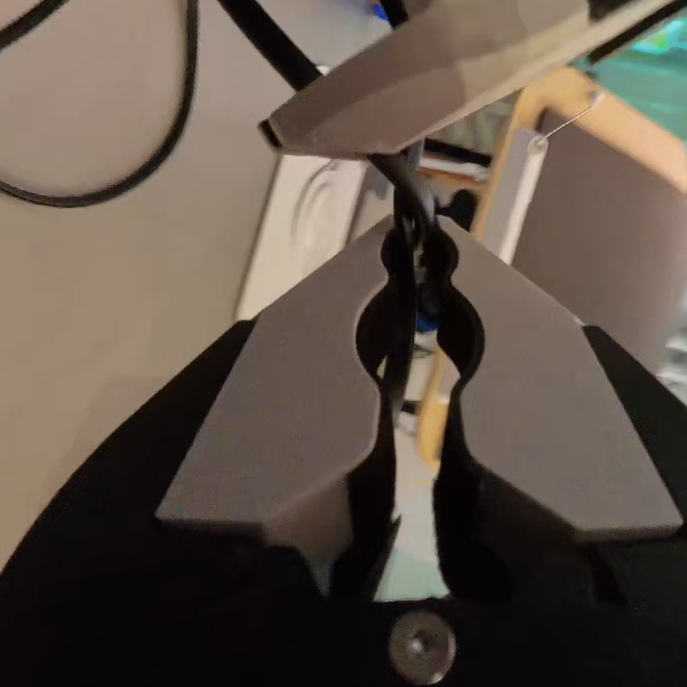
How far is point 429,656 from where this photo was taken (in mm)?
56

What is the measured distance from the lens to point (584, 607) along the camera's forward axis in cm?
5.4

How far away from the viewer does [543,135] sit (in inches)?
14.47

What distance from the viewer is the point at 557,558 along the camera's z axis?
0.201 ft

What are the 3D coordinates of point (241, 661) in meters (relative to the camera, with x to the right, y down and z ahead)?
(-0.008, 0.027, 0.054)

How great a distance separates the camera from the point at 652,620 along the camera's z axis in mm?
53

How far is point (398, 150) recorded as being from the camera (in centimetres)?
9.8

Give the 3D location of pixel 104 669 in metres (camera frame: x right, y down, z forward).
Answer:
(-0.020, 0.028, 0.056)

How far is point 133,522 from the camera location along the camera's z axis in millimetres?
71

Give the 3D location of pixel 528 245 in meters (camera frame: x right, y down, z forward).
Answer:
(0.147, -0.079, 0.399)

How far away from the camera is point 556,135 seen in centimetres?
38.2

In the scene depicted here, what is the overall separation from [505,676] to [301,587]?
0.022 m

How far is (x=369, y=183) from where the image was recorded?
59.0cm
